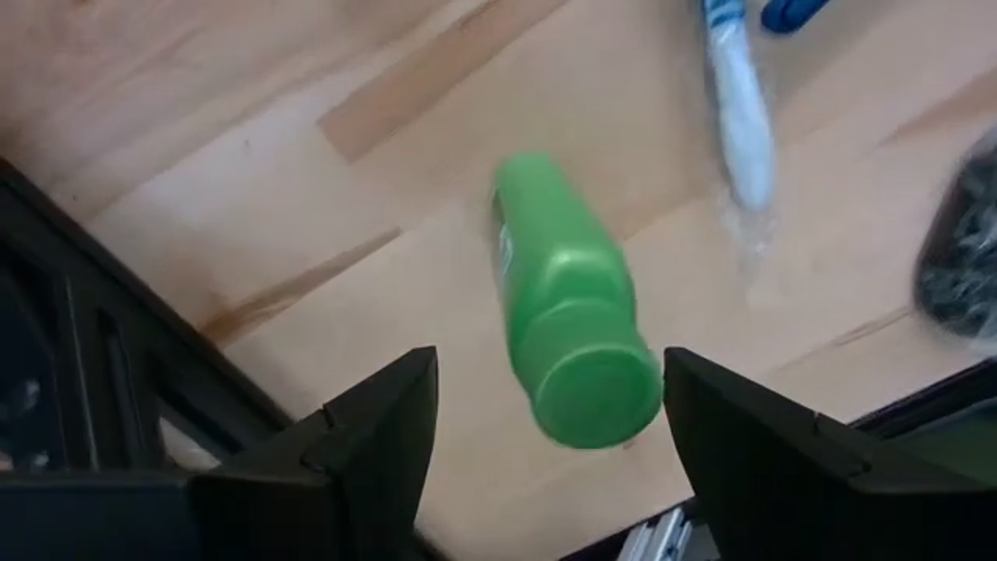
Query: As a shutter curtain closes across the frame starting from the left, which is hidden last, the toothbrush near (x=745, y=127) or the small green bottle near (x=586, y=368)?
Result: the toothbrush
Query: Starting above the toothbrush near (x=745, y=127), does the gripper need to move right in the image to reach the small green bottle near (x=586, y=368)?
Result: no
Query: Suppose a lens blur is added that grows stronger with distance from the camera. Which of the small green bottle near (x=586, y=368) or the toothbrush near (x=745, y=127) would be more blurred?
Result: the toothbrush
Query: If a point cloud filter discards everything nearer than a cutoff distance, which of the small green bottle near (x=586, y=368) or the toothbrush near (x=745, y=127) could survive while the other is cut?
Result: the toothbrush
